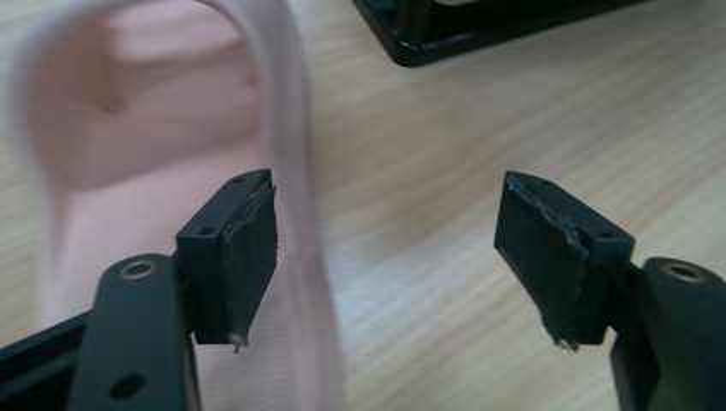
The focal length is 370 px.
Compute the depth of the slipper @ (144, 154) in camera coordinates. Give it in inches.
approx. 6.7 inches
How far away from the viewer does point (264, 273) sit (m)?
approx. 0.094 meters
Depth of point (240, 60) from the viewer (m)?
approx. 0.183 meters
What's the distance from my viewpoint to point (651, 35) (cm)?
approx. 23.4 centimeters
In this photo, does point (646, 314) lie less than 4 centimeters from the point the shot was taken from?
nope
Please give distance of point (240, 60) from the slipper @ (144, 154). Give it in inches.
approx. 2.5 inches
